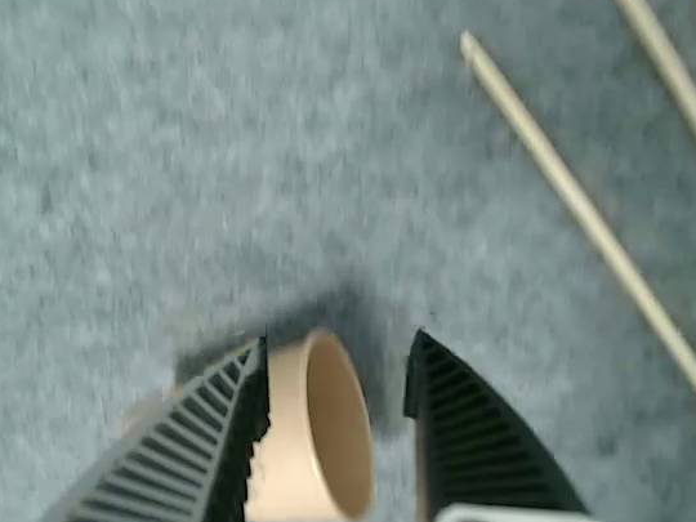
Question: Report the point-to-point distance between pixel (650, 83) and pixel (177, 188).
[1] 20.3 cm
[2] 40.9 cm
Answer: 1

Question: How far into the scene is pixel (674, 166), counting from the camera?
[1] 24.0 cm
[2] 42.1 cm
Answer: 1

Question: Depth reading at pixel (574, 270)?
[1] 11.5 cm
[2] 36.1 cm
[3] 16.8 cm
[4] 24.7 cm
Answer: 4

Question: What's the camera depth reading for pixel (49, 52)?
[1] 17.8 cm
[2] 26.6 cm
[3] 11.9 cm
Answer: 2

